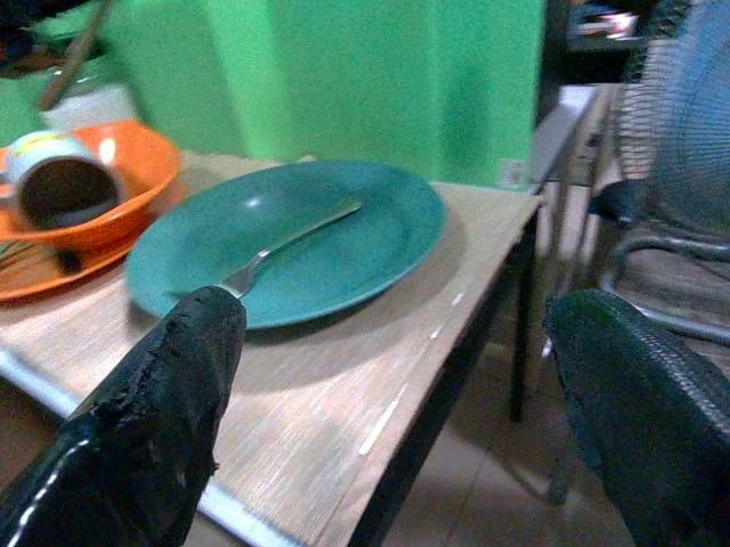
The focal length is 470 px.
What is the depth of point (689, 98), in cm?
52.5
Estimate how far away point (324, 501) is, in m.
0.199
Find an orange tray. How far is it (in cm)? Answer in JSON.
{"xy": [146, 161], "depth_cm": 45.5}
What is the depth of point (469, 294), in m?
0.298
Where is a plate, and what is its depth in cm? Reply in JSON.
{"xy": [341, 245], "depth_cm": 34.5}
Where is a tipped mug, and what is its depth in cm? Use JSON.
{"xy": [54, 181], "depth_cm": 39.4}
